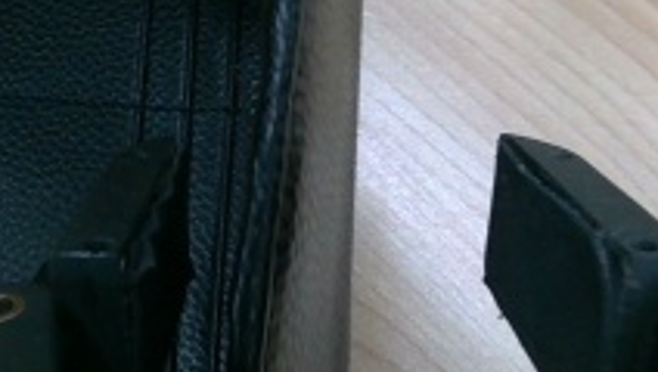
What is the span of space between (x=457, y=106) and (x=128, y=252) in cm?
11.4

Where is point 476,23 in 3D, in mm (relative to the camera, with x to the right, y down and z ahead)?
(37, -41, 170)

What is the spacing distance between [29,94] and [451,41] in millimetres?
103

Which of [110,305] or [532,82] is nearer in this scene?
[110,305]

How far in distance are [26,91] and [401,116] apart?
8.9cm

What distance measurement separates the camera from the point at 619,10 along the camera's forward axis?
6.79 inches

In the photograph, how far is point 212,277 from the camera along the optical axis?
144mm

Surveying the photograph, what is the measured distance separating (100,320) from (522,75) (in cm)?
13.0

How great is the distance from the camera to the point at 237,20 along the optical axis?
15.3 cm

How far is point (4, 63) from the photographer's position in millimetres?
151

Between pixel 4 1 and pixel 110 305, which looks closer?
pixel 110 305

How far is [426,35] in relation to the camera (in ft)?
0.552

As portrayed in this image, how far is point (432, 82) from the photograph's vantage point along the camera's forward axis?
168 mm

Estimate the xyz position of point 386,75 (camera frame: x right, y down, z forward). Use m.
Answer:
(0.014, -0.027, 0.167)

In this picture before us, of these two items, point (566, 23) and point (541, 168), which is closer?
point (541, 168)

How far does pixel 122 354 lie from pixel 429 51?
0.119m

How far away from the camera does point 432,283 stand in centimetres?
16.4

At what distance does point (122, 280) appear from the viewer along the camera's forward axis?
0.069 meters

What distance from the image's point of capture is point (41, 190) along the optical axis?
0.478ft

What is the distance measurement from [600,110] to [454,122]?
0.036 metres

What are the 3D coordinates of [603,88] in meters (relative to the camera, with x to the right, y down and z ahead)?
(0.068, -0.025, 0.171)
